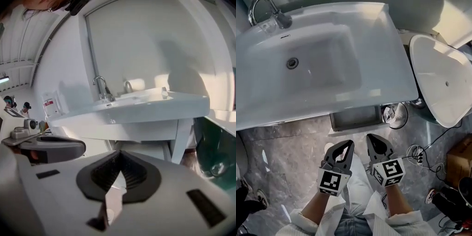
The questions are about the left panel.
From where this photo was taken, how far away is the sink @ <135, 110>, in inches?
6.9 inches
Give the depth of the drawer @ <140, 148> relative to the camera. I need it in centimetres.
35.2 centimetres
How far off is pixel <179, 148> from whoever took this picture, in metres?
0.191 metres
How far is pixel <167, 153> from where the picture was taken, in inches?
9.7 inches
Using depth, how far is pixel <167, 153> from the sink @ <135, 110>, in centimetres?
25.9 centimetres
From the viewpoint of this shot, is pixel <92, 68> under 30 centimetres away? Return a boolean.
false
